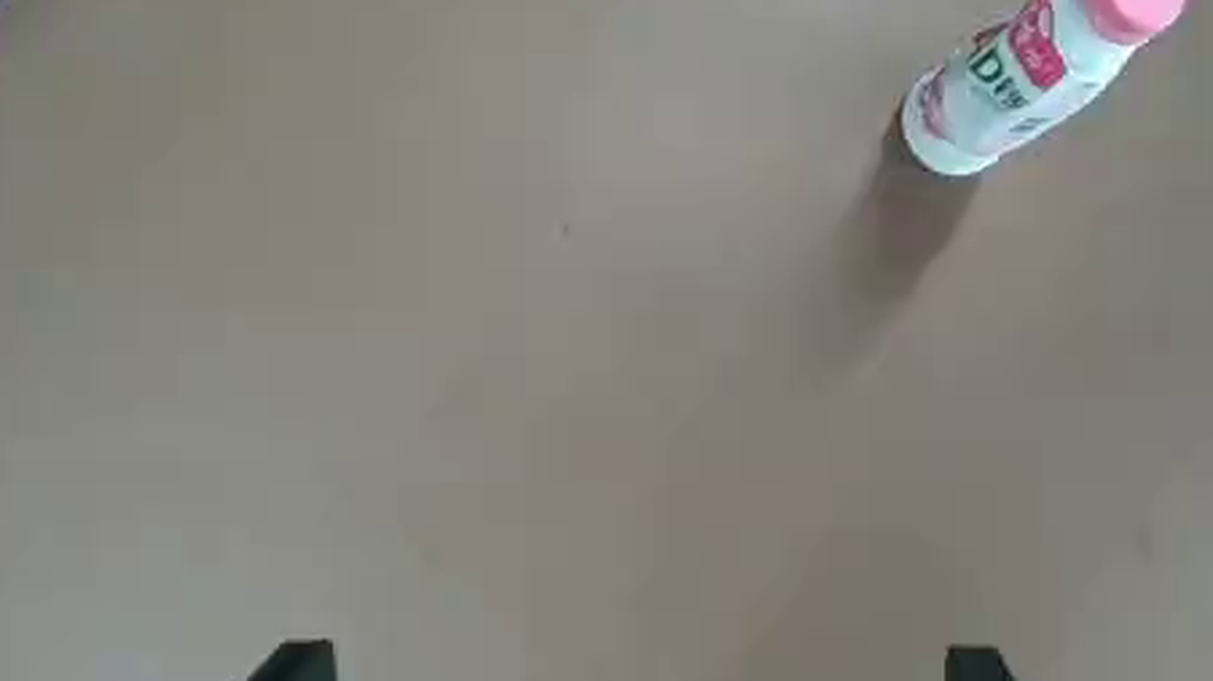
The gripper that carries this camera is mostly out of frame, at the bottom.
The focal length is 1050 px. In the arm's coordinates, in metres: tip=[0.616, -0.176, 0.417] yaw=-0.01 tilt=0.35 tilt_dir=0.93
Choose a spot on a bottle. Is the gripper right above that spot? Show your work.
Bottle: pixel (1007, 89)
Spot straight below the gripper: (536, 537)
Gap right in the image ≈ 0.224 m
Gap up in the image ≈ 0.225 m
Image right, in the arm's axes = (cos(yaw), sin(yaw)) = (cos(-0.01), sin(-0.01)) = (1.000, -0.010)
Image up, in the arm's axes = (-sin(yaw), cos(yaw)) = (0.010, 1.000)
Move = gap right × image right + gap up × image up = 0.224 × (1.000, -0.010) + 0.225 × (0.010, 1.000) = (0.226, 0.223) m
New position = tip + move = (0.616, -0.176) + (0.226, 0.223) = (0.842, 0.047) m
Length of the move = √(0.226² + 0.223²) = 0.317 m
Lined up (within 0.02 m)? 0.317 ≥ 0.02, so no
